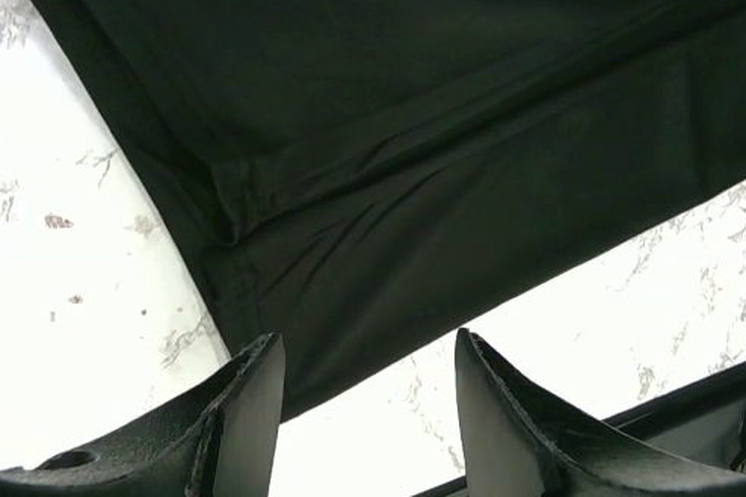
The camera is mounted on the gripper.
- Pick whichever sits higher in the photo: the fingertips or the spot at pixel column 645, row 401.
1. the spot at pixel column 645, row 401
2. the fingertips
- 2
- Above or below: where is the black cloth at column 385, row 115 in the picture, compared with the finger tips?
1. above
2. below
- 1
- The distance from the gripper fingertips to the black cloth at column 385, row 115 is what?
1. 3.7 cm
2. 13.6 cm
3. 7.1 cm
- 2
